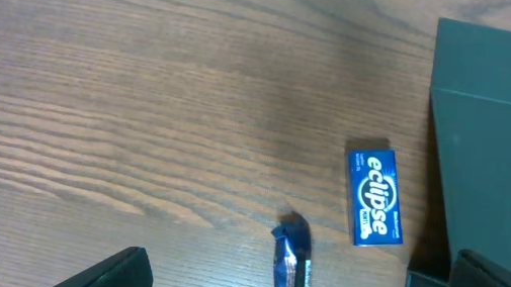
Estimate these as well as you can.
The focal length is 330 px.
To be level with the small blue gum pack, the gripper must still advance 5.5 in.
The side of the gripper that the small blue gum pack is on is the right.
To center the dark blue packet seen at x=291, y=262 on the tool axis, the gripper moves 0.2 in to the left and 4.4 in down.
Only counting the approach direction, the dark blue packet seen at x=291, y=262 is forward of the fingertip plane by 4.5 in.
